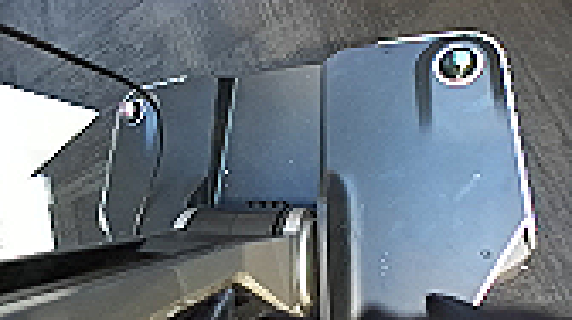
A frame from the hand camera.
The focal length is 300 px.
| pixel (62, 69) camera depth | 110.6cm |
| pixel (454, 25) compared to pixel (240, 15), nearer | Pixel (454, 25) |
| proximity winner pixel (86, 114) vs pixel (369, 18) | Pixel (369, 18) |
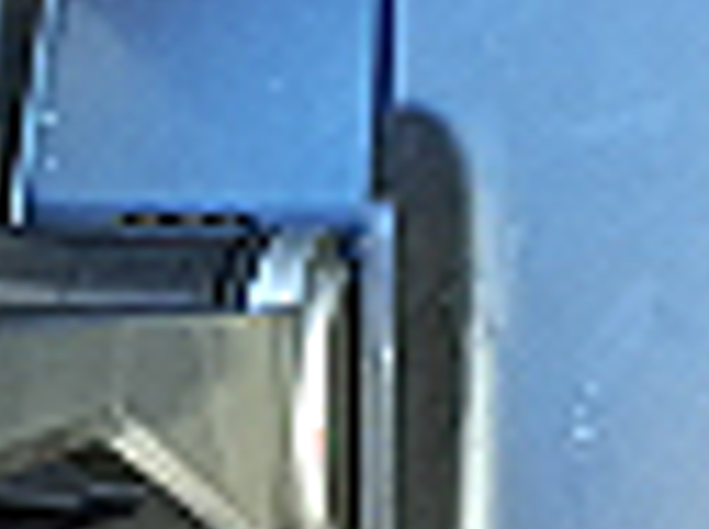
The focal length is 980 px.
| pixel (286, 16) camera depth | 46.3cm |
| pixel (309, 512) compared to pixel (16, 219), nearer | Pixel (309, 512) |
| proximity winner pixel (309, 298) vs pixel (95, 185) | Pixel (309, 298) |
